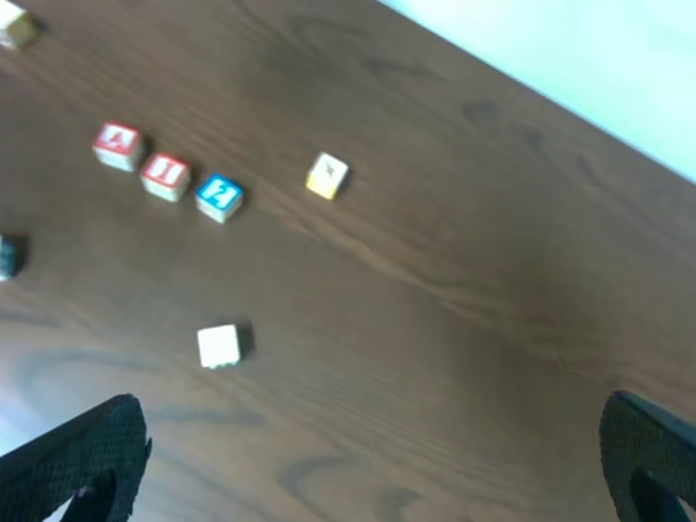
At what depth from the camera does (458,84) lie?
1.987ft

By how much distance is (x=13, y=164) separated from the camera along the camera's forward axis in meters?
0.446

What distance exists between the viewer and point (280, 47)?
56.0 centimetres

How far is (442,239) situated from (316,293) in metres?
0.157

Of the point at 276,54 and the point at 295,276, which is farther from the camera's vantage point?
the point at 276,54

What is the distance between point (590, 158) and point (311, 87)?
38.1 cm

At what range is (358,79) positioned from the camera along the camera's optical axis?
1.873 feet

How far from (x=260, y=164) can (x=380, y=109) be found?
166 millimetres

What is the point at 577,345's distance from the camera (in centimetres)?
51.8

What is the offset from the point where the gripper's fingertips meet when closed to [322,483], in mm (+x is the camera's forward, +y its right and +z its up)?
(321, -25, -162)

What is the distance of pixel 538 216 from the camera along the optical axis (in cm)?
56.5

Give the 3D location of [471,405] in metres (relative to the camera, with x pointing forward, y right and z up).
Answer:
(0.468, 0.125, -0.145)

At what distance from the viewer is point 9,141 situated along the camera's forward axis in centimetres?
45.2

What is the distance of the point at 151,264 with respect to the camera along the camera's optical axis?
444 millimetres

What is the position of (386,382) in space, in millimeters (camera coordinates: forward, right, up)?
(457, 38, -118)

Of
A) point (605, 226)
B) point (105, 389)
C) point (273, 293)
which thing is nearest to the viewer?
point (105, 389)

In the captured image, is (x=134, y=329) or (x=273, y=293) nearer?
(x=134, y=329)

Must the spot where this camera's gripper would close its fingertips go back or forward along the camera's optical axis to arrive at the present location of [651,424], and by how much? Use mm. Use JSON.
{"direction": "back", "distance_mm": 19}

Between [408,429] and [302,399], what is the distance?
0.106 metres

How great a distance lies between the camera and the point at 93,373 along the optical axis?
15.94 inches

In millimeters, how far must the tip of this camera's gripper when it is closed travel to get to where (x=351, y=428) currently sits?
362

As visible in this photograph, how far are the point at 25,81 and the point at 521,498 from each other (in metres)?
0.637

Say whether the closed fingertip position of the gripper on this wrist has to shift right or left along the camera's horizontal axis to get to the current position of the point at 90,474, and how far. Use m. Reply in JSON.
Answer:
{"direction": "left", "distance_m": 0.047}

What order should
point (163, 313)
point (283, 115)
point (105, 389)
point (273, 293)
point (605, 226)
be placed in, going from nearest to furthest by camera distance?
point (105, 389) < point (163, 313) < point (273, 293) < point (283, 115) < point (605, 226)

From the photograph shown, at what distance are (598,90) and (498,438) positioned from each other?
471 mm

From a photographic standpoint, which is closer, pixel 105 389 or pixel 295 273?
pixel 105 389

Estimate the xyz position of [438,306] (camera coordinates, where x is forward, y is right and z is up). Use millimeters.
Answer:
(496, 96, -48)
